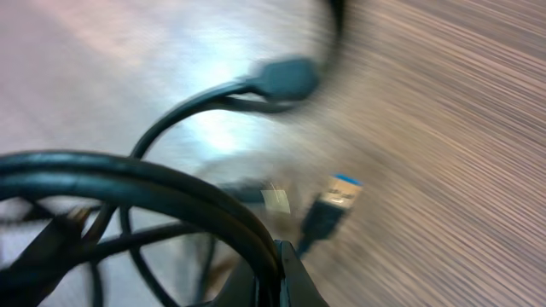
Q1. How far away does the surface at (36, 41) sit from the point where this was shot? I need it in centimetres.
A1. 25.4 cm

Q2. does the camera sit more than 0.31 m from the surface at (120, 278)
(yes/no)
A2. no

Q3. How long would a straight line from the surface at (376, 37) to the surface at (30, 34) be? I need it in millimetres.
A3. 308 mm

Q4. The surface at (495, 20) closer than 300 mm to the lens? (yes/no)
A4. yes

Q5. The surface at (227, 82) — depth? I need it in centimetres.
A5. 19.6 cm

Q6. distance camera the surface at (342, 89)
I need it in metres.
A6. 0.175 m

